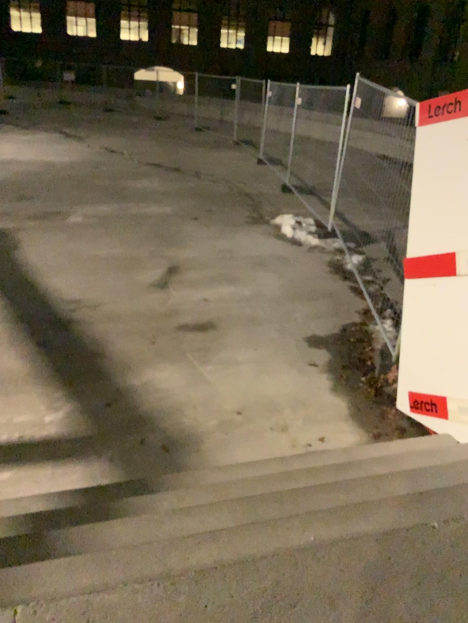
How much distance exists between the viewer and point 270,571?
1.60m

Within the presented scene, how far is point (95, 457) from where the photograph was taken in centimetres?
313

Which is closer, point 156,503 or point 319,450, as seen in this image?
point 156,503

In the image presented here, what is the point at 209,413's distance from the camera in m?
3.64

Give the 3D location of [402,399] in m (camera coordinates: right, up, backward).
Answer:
(1.18, -0.66, -3.64)

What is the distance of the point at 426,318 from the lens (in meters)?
3.50

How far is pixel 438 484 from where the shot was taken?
2.29 m

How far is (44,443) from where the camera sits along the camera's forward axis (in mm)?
3250

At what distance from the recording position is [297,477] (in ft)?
8.68

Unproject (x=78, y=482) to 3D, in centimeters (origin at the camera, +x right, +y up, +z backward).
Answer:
(-83, -95, -281)

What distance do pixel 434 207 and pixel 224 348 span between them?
2.02 meters

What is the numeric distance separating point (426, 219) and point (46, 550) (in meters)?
2.85

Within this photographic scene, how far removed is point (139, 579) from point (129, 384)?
2.33 meters

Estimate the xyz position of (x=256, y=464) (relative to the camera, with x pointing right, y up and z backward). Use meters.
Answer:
(0.13, -0.91, -2.97)

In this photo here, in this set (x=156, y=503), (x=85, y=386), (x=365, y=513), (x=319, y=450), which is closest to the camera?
(x=365, y=513)

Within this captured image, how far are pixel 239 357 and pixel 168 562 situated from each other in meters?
2.64

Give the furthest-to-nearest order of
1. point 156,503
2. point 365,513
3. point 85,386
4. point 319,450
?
1. point 85,386
2. point 319,450
3. point 156,503
4. point 365,513

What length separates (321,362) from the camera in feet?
14.2

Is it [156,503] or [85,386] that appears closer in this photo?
[156,503]

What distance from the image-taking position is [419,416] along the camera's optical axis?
11.6ft

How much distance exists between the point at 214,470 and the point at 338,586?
1.46 meters

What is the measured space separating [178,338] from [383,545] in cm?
304
